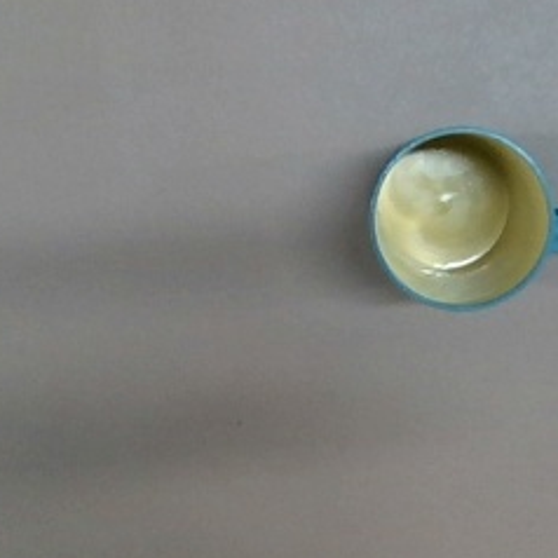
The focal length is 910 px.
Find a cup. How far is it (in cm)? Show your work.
Position in the image: (467, 221)
Edge pixels: (396, 154), (526, 283)
Span in the image = √((526 - 396)² + (283 - 154)²) = 183 px
True span ≈ 9.7 cm
Distance = focal length · true span / span in the image = 910 · 9.7 / 183 = 48.2 cm
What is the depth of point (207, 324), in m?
0.50
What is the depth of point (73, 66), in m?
0.47
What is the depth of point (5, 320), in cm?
50.0
